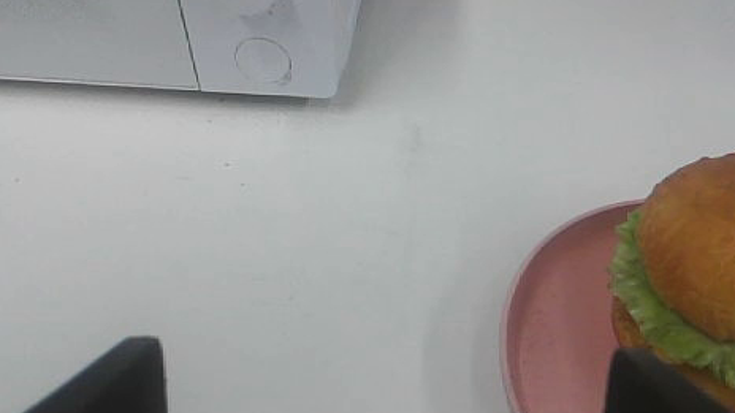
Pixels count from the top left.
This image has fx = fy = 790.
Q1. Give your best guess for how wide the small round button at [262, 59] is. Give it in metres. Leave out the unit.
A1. 0.034

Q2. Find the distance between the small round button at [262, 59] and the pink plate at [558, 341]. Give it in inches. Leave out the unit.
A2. 9.8

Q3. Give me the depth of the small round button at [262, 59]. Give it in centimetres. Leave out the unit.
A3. 49.7

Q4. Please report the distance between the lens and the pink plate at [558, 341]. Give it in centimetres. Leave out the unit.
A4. 40.5

